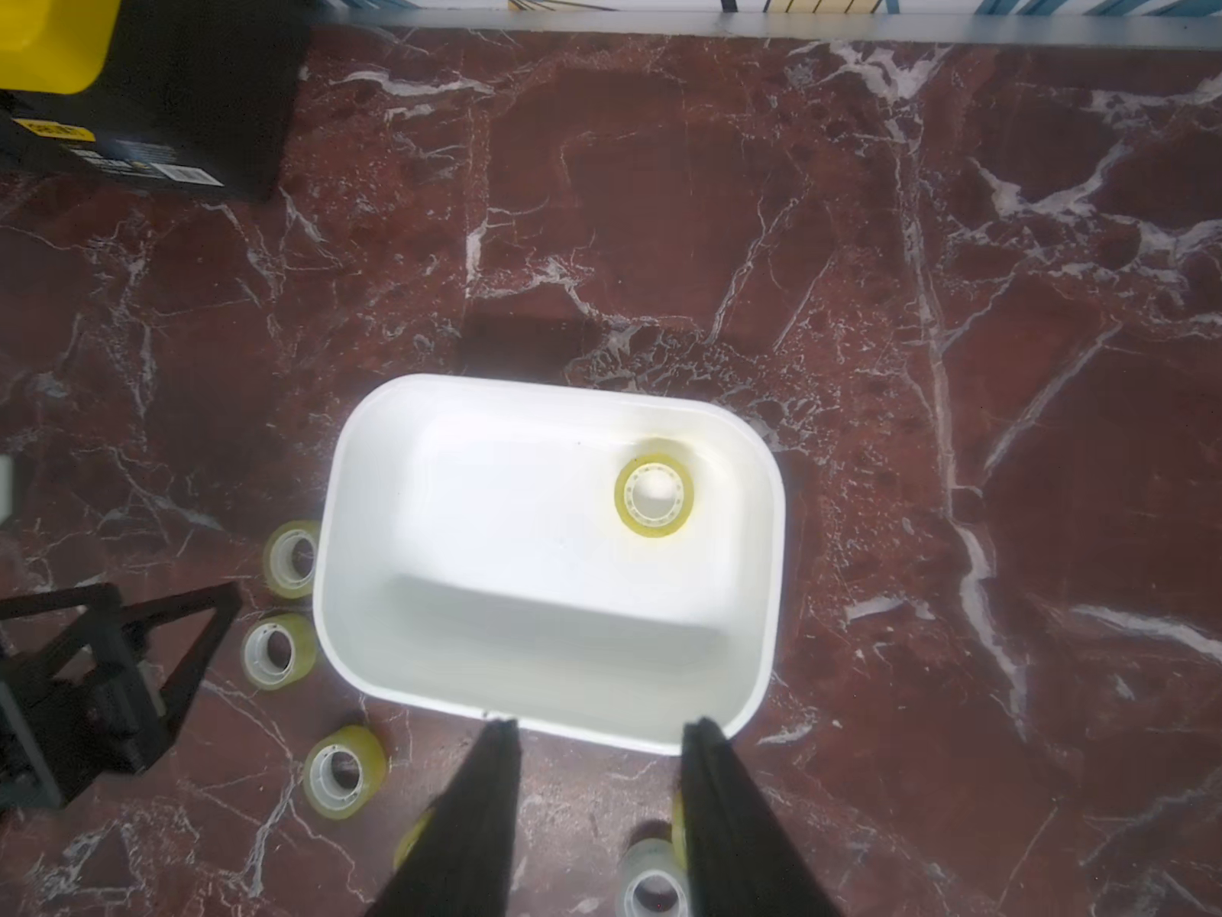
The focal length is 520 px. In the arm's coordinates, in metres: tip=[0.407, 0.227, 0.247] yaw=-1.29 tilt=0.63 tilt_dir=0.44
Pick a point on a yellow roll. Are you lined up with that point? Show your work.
Yellow roll: at (336, 800)
Where the gripper would land if it went straight down: (641, 602)
Gap right in the picture ≈ -0.192 m
Gap up in the picture ≈ -0.116 m
Picture right, in the arm's axes = (cos(yaw), sin(yaw)) = (cos(-1.29), sin(-1.29)) = (0.277, -0.961)
Picture up, in the arm's axes = (-sin(yaw), cos(yaw)) = (0.961, 0.277)
Move = gap right × picture right + gap up × picture up = -0.192 × (0.277, -0.961) + (-0.116) × (0.961, 0.277) = (-0.165, 0.152) m
Goal = tip + move = (0.407, 0.227) + (-0.165, 0.152) = (0.242, 0.379) m
Length of the move = √((-0.165)² + 0.152²) = 0.224 m
Lined up (within 0.02 m)? 0.224 ≥ 0.02, so no
